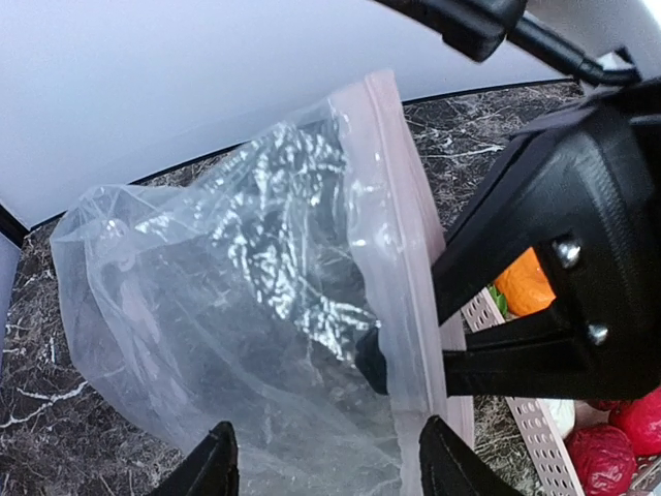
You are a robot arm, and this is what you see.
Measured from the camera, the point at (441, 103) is 0.512 m away.
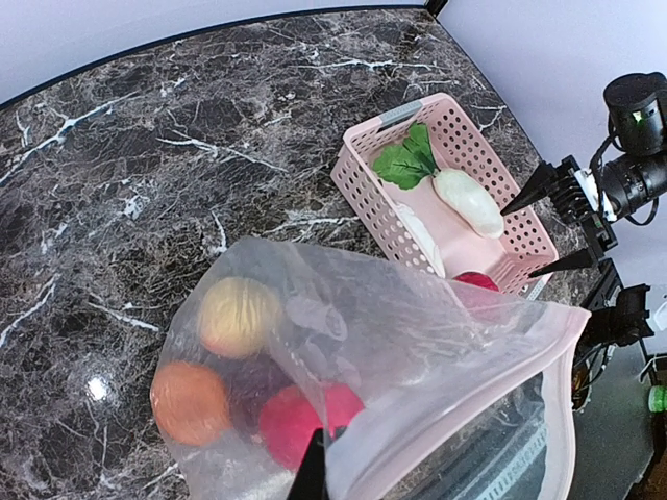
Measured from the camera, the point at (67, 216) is 0.337 m away.
